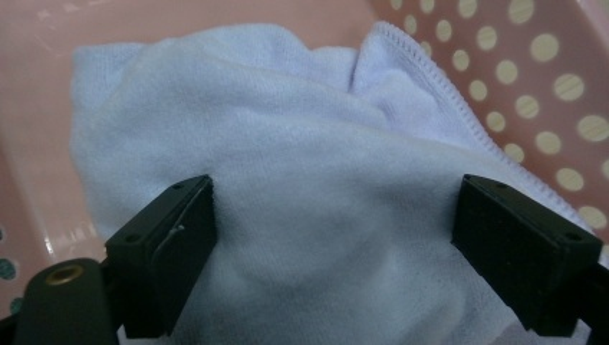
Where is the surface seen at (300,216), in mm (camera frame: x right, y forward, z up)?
(-1, 84, -12)

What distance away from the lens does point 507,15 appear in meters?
0.114

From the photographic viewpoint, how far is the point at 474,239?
83 millimetres

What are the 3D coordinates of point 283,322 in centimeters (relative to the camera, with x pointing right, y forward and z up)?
(-0.5, 8.6, -4.2)

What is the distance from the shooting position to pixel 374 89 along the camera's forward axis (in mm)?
130

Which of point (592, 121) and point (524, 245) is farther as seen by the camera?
point (592, 121)

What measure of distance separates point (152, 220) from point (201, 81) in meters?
0.037

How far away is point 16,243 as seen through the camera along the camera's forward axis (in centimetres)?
12.6

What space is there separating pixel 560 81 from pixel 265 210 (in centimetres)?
11.0

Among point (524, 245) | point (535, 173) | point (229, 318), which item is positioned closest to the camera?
point (524, 245)

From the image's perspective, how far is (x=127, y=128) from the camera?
8.5 centimetres

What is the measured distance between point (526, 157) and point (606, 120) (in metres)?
0.028

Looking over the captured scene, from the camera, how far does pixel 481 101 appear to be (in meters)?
0.125

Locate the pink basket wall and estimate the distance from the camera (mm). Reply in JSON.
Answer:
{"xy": [546, 79], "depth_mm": 111}

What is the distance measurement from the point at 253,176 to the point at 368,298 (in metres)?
0.047

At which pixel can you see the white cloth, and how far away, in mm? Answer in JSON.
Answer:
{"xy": [316, 194], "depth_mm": 84}

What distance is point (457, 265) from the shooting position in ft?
0.304

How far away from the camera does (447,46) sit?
133mm

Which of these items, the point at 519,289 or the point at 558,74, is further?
the point at 558,74
